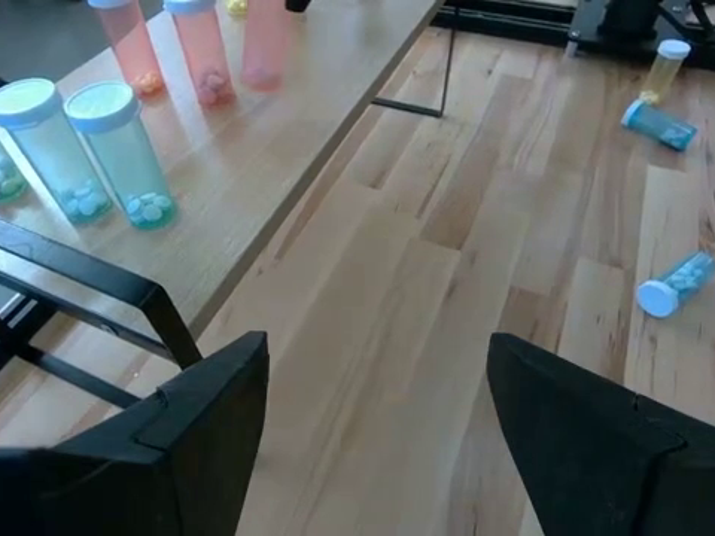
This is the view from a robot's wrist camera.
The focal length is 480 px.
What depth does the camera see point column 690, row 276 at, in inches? The camera is 14.1 in from point column 690, row 276.
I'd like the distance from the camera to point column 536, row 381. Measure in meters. 0.086 m.
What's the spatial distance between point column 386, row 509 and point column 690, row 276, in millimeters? They're about 277 mm apart.
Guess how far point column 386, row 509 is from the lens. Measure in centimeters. Roughly 27.6 cm from the viewpoint.
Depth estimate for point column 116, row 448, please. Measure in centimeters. 5.6 cm.
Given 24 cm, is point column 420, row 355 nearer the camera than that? no
